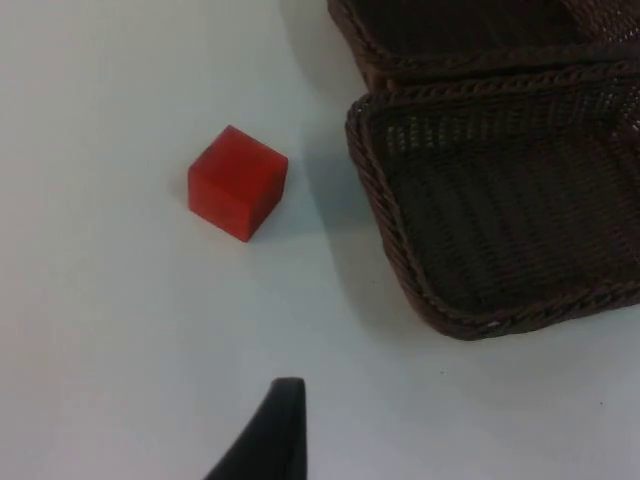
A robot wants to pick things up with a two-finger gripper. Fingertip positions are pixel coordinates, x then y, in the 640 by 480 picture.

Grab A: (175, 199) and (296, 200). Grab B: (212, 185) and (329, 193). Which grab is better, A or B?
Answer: A

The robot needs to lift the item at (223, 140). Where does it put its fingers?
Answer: [[186, 161], [294, 214]]

